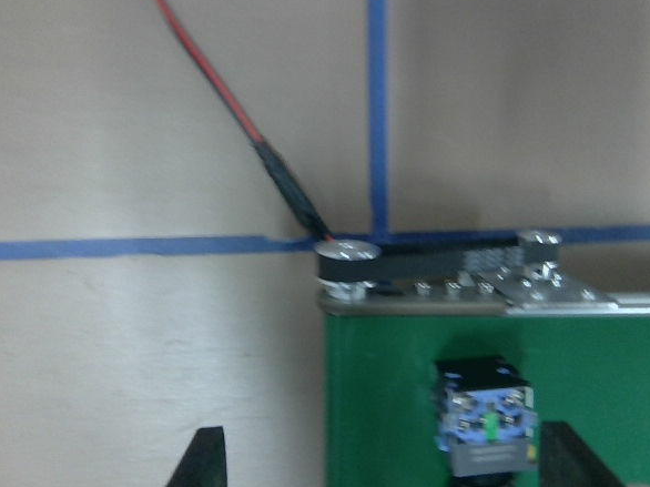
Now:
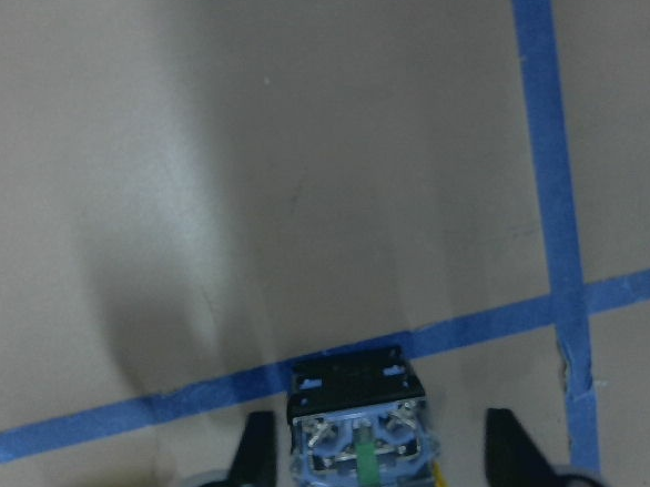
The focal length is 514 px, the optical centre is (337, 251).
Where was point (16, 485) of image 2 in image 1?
out of view
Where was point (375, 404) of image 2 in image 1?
moved
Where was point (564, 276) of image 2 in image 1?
out of view
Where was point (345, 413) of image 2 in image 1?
moved
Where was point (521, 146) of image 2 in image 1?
out of view
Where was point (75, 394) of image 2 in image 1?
out of view
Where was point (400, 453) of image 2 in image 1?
on the gripper
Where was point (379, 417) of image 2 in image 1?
on the gripper
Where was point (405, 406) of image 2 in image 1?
moved
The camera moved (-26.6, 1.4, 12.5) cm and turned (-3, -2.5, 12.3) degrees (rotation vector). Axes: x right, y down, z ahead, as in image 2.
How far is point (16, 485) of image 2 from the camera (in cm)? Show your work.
Same point in image 1: out of view, so can't triangulate
Depth: about 15.1 cm
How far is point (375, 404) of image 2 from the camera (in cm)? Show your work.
Same point in image 1: it moved, so can't triangulate
Depth: about 12.4 cm
